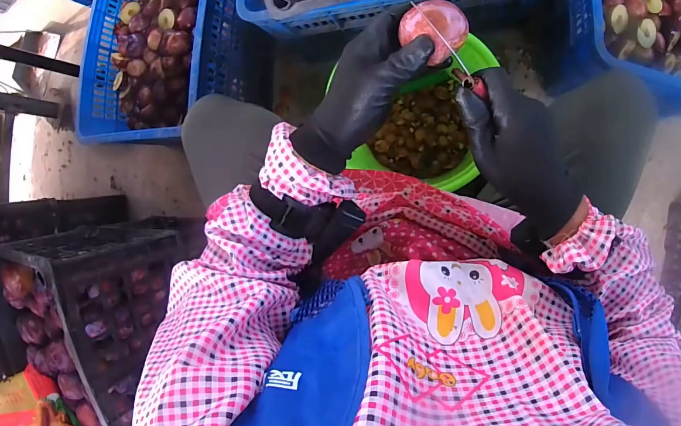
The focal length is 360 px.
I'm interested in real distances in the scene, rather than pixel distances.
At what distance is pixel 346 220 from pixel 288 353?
5.80 inches

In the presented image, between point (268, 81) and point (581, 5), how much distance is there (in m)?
0.664

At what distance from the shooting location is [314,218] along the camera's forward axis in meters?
0.355

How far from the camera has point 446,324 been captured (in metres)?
0.270

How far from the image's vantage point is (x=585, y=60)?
42.1 cm

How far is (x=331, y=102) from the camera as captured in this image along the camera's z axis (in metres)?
0.293

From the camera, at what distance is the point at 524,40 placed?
631 millimetres

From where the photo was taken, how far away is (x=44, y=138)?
106.5 cm

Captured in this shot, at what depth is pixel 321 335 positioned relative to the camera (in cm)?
26.3

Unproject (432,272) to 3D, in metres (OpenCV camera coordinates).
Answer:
(0.076, 0.051, 0.293)

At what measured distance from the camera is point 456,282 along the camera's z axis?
29.2 cm

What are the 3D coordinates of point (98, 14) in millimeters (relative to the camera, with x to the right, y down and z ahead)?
(-580, -430, 597)

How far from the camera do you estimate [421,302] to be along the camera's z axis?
0.288m

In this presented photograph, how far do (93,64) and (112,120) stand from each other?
0.142 meters

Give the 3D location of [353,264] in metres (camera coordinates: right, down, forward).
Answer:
(0.014, 0.060, 0.414)
